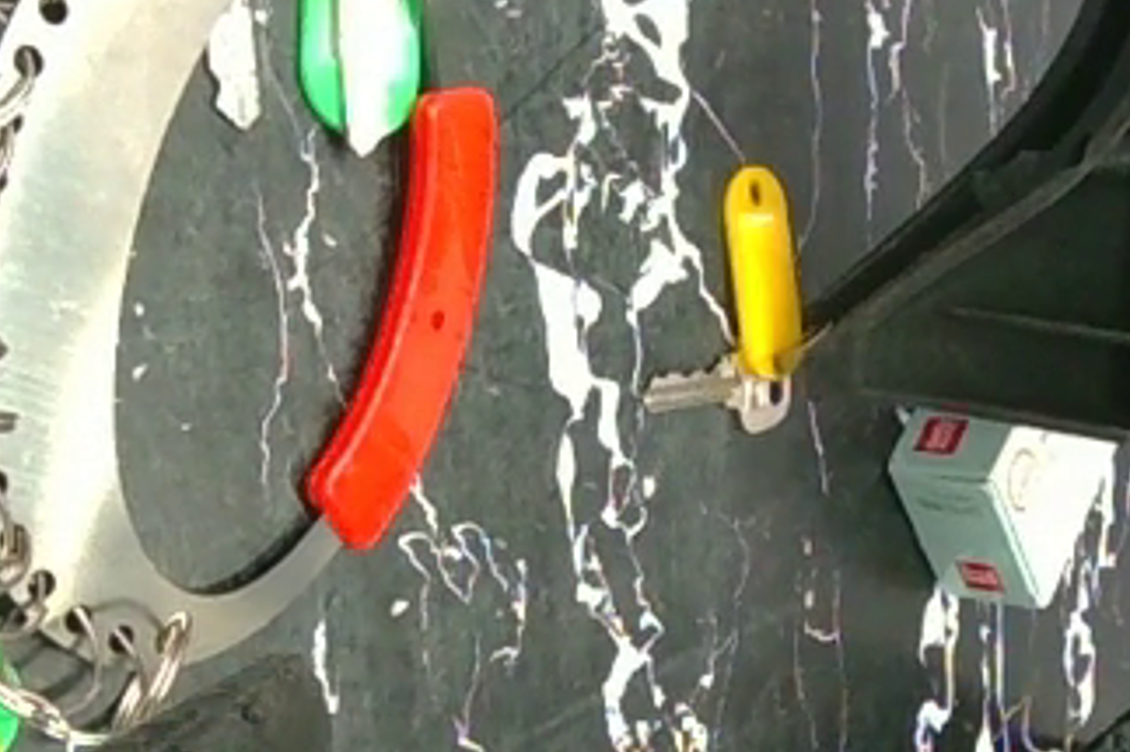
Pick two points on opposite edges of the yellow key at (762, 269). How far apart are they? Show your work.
Real size ≈ 4.9 cm
Edges: (753, 168), (773, 381)
Size in the image = √((773 − 753)² + (381 − 168)²) = 214 px
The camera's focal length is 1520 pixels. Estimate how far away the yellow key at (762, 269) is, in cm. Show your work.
Distance = focal length × real size / size in the image = 1520 × 4.9 / 214 = 34.8 cm
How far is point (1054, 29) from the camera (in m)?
0.474
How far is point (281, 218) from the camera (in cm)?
24.1
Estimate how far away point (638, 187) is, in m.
0.314
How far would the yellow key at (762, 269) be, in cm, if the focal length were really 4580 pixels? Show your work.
Distance = focal length × real size / size in the image = 4580 × 4.9 / 214 = 104.9 cm
